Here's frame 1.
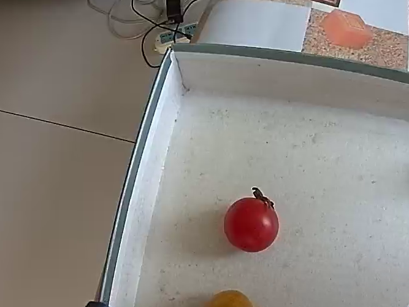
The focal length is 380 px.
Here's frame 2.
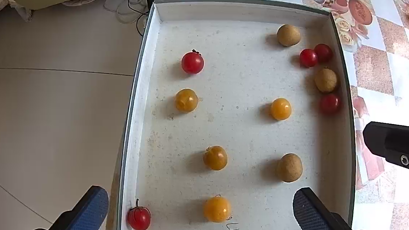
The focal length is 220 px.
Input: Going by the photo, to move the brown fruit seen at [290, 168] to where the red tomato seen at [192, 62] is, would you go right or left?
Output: left
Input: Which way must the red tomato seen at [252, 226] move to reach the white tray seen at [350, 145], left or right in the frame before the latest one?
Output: right
